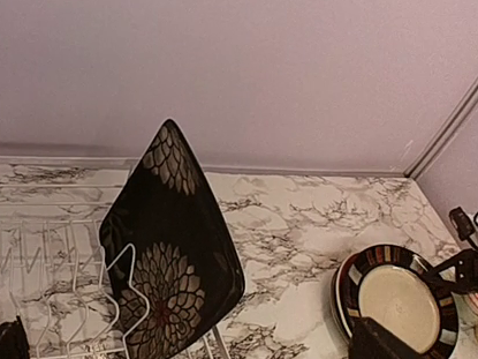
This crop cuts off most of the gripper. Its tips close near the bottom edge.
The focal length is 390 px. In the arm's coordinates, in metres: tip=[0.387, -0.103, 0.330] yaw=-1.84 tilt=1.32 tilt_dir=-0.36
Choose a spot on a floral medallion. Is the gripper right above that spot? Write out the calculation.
Floral medallion: pixel (169, 252)
Going straight down, the gripper lands: below the image
Offset right in the image ≈ 0.048 m
Offset up in the image ≈ 0.164 m
Image right, in the arm's axes = (cos(yaw), sin(yaw)) = (cos(-1.84), sin(-1.84)) = (-0.266, -0.964)
Image up, in the arm's axes = (-sin(yaw), cos(yaw)) = (0.964, -0.266)
Move = offset right × image right + offset up × image up = 0.048 × (-0.266, -0.964) + 0.164 × (0.964, -0.266) = (0.145, -0.090) m
Goal = tip + move = (0.387, -0.103) + (0.145, -0.090) = (0.532, -0.193) m
Length of the move = √(0.145² + (-0.090)²) = 0.171 m
Lined up (within 0.02 m)? 0.171 ≥ 0.02, so no
